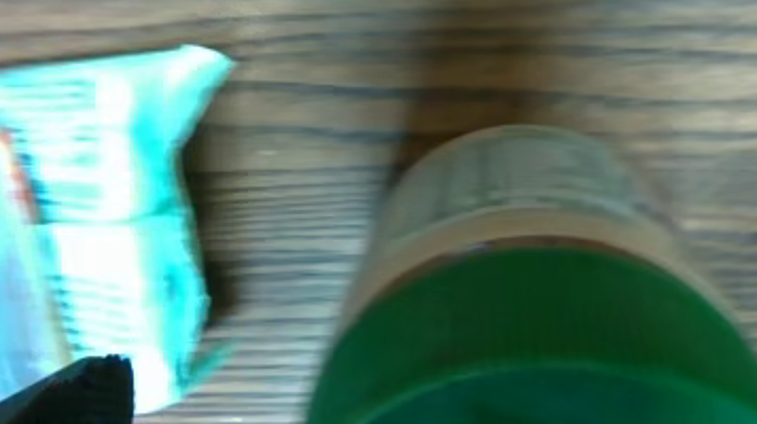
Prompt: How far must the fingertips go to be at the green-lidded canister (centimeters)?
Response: about 3.4cm

